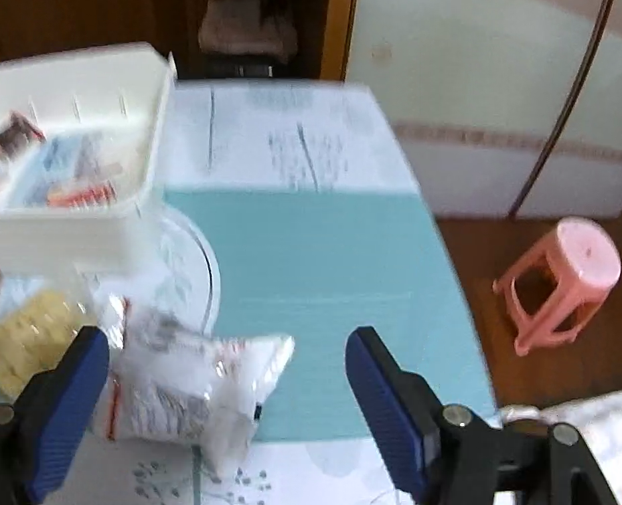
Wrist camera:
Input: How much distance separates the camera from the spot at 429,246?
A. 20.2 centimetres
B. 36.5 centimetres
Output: B
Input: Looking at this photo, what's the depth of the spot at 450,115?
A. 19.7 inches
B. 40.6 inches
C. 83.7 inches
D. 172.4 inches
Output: B
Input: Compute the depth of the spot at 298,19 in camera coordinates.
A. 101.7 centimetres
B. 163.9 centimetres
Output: A
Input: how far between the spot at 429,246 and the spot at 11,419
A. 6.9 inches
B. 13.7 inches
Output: B
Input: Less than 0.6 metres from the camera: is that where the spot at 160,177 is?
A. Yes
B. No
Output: A
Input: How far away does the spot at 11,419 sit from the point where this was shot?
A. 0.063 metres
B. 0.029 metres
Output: A
